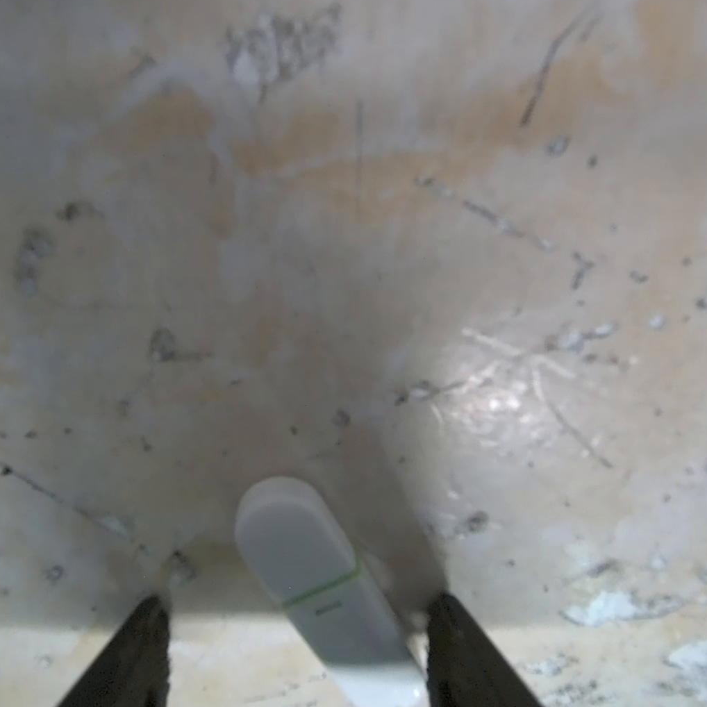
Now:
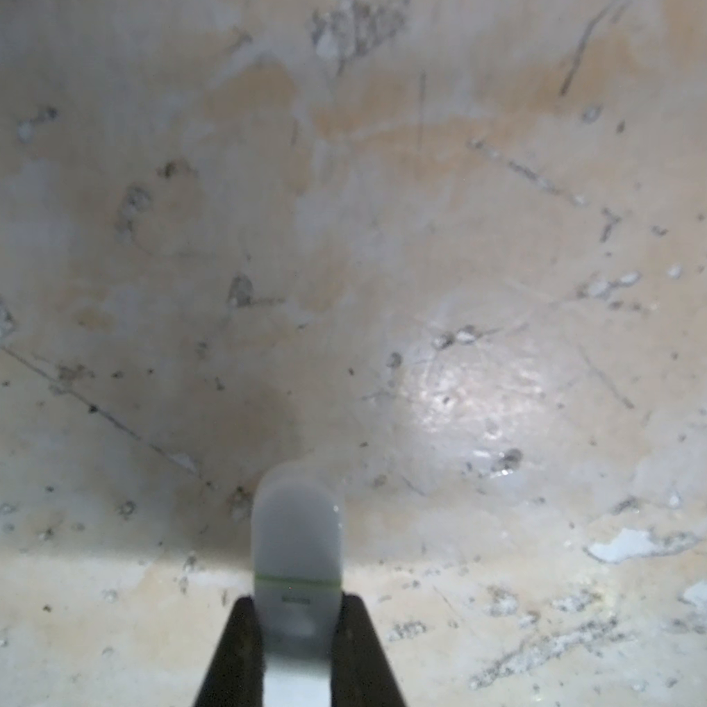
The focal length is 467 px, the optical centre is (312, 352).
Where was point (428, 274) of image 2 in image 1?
[375, 325]
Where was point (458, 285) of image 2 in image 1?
[409, 337]
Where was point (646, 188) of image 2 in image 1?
[623, 229]
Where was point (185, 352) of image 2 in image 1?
[104, 410]
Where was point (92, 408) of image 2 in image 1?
[6, 470]
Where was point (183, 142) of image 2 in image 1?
[84, 180]
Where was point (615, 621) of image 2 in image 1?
[595, 684]
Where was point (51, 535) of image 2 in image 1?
out of view
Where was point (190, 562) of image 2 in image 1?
hidden
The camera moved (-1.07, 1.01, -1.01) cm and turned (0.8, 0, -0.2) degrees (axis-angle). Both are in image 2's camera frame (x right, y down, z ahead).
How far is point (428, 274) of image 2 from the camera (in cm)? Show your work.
Same point in image 1: (375, 325)
Lens distortion: small
With the camera's turn undone = (375, 325) rotated by (-0.8, 0, 0.2) degrees = (375, 332)
Disparity in y = 332 - 274 = 58 px
Pixels from centre = 332 - 352 = -20 px
Depth = (focal length × move down - pixels from centre × move ahead) / disparity = (467 × 1.01 - (-20) × (-1.01)) / 58 = (471.67 - 20.2) / 58 = 451.47 / 58 = 7.8 cm
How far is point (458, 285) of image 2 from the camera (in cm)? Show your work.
Same point in image 1: (409, 337)
Lens distortion: small
With the camera's turn undone = (409, 337) rotated by (-0.8, 0, 0.2) degrees = (409, 344)
Disparity in y = 344 - 285 = 59 px
Pixels from centre = 344 - 352 = -8 px
Depth = (focal length × move down - pixels from centre × move ahead) / disparity = (467 × 1.01 - (-8) × (-1.01)) / 59 = (471.67 - 8.08) / 59 = 463.59 / 59 = 7.9 cm
